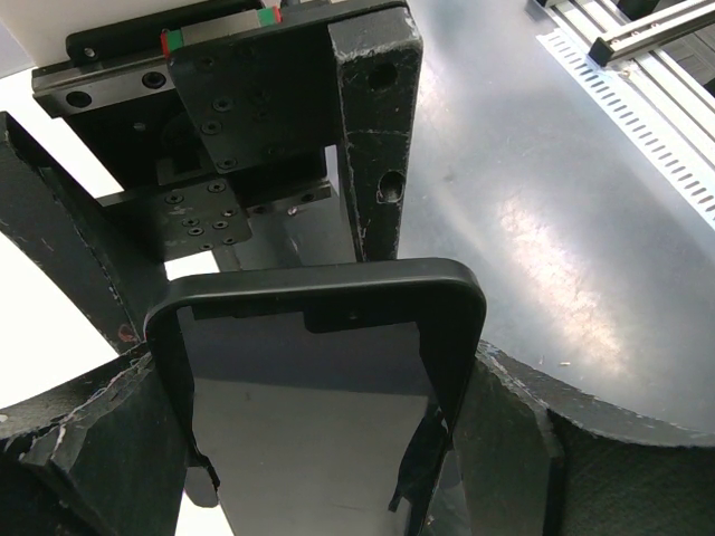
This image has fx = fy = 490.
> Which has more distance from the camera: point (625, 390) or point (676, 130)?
Point (676, 130).
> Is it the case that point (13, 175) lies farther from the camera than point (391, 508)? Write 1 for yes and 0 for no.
0
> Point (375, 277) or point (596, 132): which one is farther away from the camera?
Point (596, 132).
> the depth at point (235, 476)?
5.3 inches.
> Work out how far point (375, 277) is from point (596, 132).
22.8 inches.
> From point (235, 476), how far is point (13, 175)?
3.8 inches.
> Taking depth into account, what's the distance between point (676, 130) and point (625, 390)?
12.9 inches.
